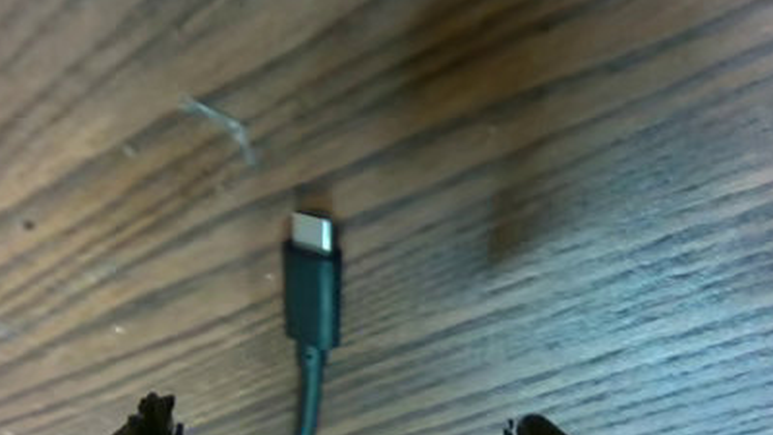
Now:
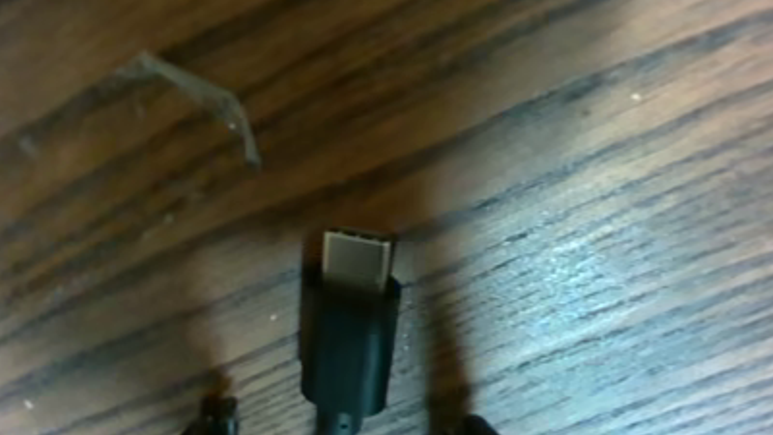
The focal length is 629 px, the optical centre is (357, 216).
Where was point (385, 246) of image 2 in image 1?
[328, 224]
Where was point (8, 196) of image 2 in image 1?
[115, 182]
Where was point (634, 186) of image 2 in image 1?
[505, 193]
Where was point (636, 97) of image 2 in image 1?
[492, 130]
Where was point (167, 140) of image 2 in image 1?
[203, 150]
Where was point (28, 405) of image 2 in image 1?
[118, 329]
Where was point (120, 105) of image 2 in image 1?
[178, 128]
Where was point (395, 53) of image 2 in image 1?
[333, 98]
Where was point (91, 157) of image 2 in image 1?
[161, 159]
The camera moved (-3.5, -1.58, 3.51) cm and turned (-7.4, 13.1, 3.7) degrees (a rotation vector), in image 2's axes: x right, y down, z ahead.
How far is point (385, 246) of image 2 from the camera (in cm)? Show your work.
Match in image 1: (328, 224)
Lens distortion: small
With the camera's turn undone = (328, 224) rotated by (7.4, -13.1, -3.7) degrees = (177, 148)
Disparity in x = 177 - 385 = -208 px
Pixels from centre = 177 - 357 = -180 px
Depth = (focal length * move right - pixels from centre * move ahead) / disparity = (629 * (-3.5) - (-180) * 3.51) / (-208) = (-2201.5 - (-631.8)) / (-208) = -1569.7 / (-208) = 7.5 cm
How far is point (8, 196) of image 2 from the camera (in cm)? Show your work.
Match in image 1: (115, 182)
Lens distortion: small
With the camera's turn undone = (115, 182) rotated by (7.4, -13.1, -3.7) degrees = (-80, 113)
Disparity in x = -80 - 8 = -88 px
Pixels from centre = -80 - 357 = -437 px
Depth = (focal length * move right - pixels from centre * move ahead) / disparity = (629 * (-3.5) - (-437) * 3.51) / (-88) = (-2201.5 - (-1533.87)) / (-88) = -667.63 / (-88) = 7.6 cm
